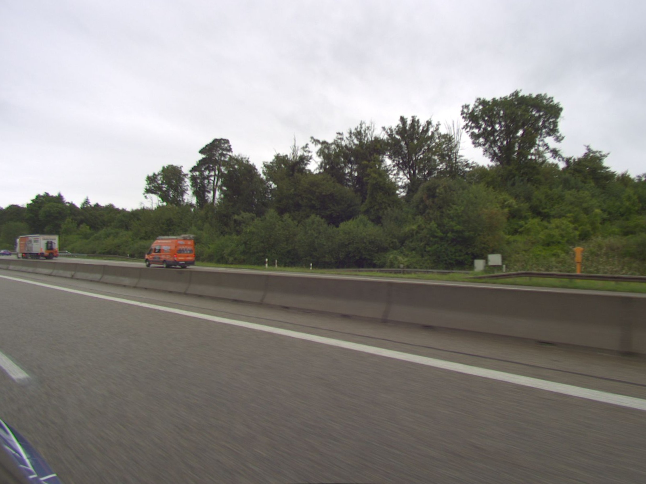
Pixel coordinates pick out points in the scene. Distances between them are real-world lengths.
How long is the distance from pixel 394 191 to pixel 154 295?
183 ft

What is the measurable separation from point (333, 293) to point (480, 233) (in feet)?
123

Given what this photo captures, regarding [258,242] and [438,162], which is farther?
[438,162]

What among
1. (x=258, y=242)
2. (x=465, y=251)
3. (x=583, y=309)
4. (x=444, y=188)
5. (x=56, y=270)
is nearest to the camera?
(x=583, y=309)

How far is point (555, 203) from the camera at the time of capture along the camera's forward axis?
56.5m

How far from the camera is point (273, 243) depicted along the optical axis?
2171 inches

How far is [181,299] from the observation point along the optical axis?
11.8 m

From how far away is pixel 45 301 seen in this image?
477 inches

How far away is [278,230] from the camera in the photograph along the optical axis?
57523 millimetres

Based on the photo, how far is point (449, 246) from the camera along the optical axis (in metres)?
43.1

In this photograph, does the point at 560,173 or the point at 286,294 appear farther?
the point at 560,173

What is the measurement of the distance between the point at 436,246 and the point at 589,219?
18.0 metres

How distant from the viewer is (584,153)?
72921mm

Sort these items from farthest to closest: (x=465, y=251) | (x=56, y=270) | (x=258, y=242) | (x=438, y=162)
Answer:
(x=438, y=162) > (x=258, y=242) > (x=465, y=251) > (x=56, y=270)

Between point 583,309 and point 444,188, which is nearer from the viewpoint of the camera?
point 583,309

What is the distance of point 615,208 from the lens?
163ft

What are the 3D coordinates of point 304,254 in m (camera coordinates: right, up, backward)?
(-2.50, -1.67, -54.67)

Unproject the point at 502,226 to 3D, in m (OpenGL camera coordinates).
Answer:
(19.19, 1.56, -42.37)

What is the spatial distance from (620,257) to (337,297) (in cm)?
4382

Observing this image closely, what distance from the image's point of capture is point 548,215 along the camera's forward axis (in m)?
55.7

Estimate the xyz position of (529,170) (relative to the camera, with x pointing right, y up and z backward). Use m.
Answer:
(33.36, 11.31, -64.14)

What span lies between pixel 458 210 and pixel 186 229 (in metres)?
49.9

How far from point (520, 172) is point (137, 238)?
67207 millimetres
